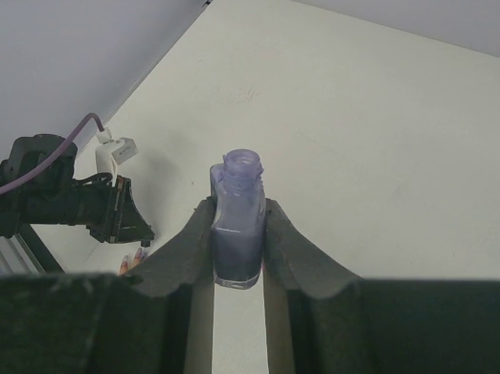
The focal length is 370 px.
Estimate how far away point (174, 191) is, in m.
0.67
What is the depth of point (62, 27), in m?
0.74
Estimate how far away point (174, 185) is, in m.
0.68
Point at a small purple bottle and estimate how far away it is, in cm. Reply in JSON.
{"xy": [238, 228], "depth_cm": 11.7}
